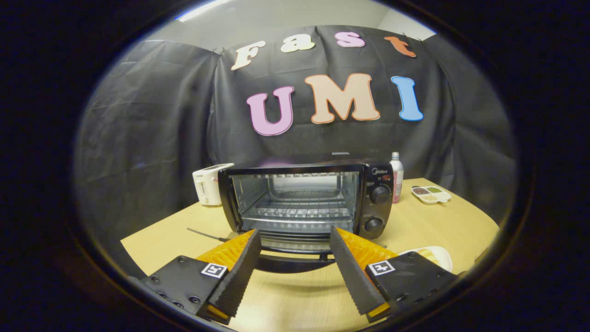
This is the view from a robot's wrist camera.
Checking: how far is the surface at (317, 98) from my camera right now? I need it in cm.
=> I'd estimate 65.3 cm.
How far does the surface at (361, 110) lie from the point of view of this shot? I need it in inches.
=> Roughly 24.4 in.
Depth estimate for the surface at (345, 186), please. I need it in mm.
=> Around 390 mm.
